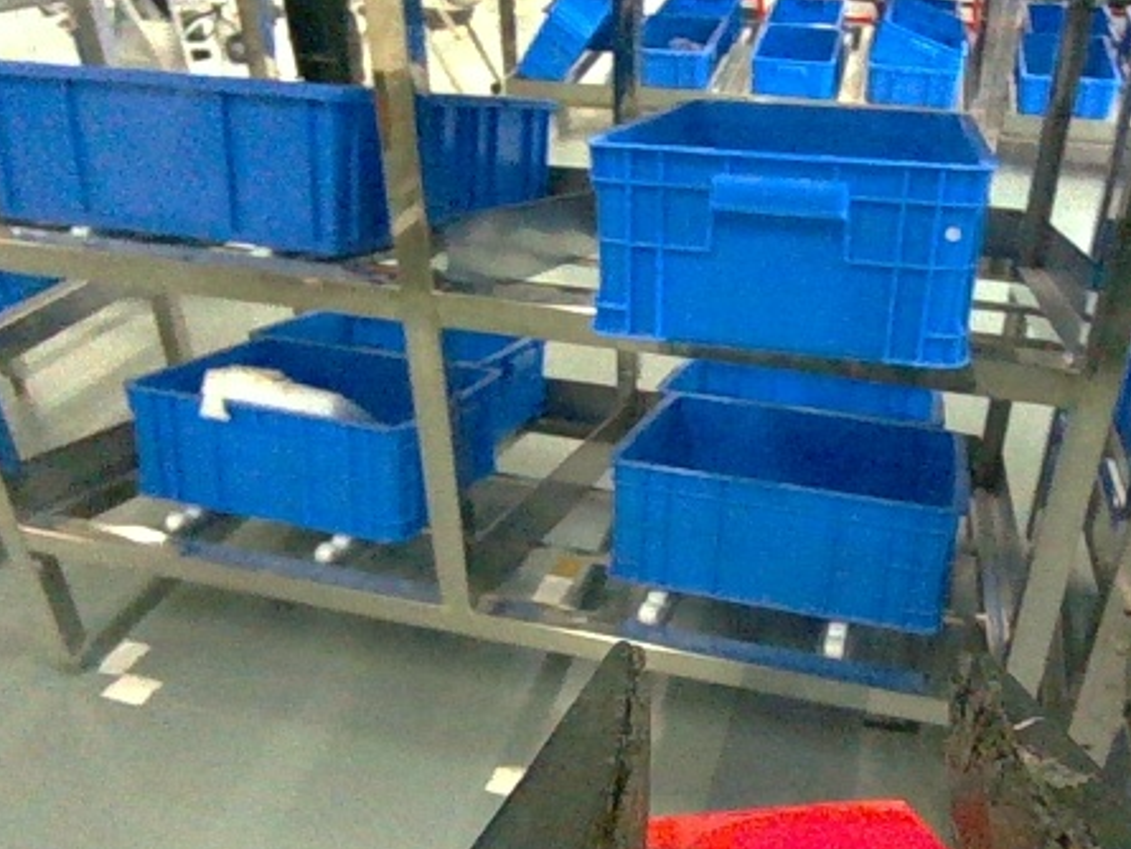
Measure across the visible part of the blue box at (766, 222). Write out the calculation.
True span ≈ 30.4 cm
Edges: (597, 206), (979, 244)
Apparent span = √((979 - 597)² + (244 - 206)²) = 384 px
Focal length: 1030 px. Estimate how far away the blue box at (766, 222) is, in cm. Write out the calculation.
Depth = focal length · true span / apparent span = 1030 · 30.4 / 384 = 81.5 cm
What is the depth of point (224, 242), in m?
1.11
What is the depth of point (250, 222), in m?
1.10
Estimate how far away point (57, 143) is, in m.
1.12
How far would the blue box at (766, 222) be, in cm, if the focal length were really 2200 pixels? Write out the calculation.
Depth = focal length · true span / apparent span = 2200 · 30.4 / 384 = 174.2 cm
